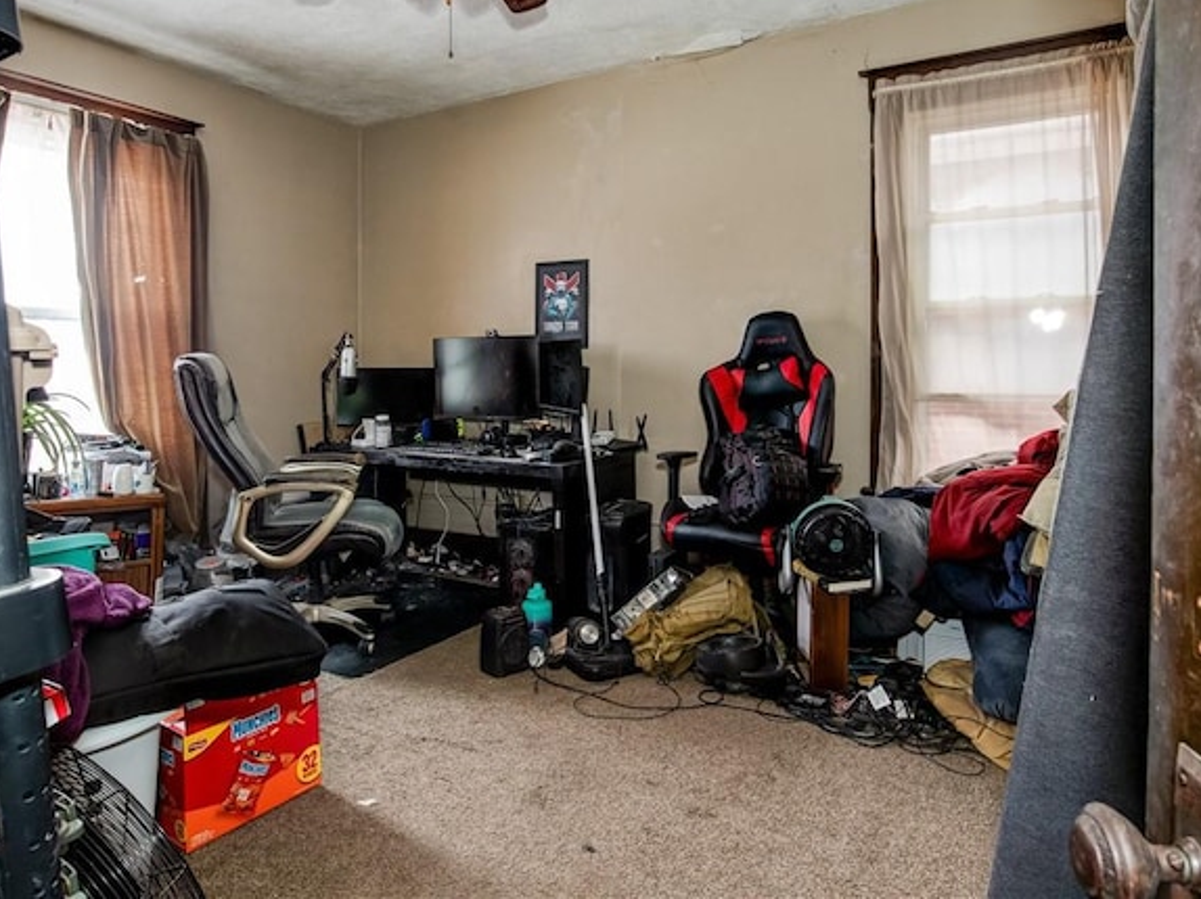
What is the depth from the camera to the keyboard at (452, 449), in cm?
378.5
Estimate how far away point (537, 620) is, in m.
3.04
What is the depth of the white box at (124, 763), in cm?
158.9
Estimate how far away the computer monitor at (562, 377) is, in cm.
378.7
